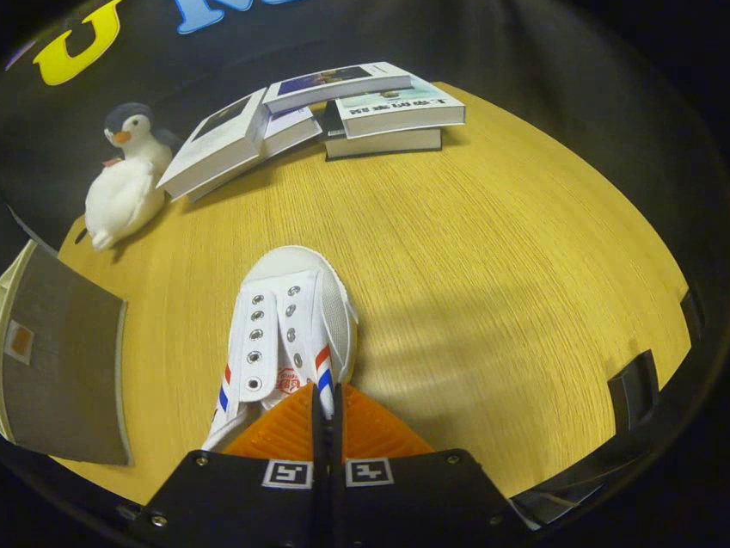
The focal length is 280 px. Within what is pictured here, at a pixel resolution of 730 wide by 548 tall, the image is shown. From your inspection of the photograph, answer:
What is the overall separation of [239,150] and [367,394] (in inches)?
13.51

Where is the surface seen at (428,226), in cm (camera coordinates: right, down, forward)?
(6.6, -5.5, 28.3)

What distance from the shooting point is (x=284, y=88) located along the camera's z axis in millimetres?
381

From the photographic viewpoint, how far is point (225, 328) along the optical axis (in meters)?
0.246

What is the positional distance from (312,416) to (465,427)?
0.444 ft

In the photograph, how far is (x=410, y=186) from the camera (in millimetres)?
322

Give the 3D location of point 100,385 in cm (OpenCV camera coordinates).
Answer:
(-29.0, 14.7, 18.4)

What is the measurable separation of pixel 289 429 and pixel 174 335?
0.229 m

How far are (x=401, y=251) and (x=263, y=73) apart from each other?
2.067ft

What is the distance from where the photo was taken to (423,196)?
1.014 feet

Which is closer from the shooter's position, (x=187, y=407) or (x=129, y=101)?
(x=187, y=407)

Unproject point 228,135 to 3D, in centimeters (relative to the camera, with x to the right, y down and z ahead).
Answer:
(-17.7, -21.8, 30.6)

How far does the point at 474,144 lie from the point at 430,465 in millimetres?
446

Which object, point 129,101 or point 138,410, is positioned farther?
point 129,101

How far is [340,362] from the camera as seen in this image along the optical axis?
157 millimetres

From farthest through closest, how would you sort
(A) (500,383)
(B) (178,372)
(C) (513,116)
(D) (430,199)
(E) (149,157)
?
(C) (513,116), (E) (149,157), (D) (430,199), (B) (178,372), (A) (500,383)

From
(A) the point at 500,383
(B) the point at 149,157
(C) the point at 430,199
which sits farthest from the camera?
(B) the point at 149,157

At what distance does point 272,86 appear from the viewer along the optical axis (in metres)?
0.415

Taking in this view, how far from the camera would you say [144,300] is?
28.0 centimetres

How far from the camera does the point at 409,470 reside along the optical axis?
6.7 centimetres

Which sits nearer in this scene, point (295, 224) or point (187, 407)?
point (187, 407)

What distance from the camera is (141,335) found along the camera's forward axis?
0.251 metres

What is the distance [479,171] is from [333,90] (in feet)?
0.846
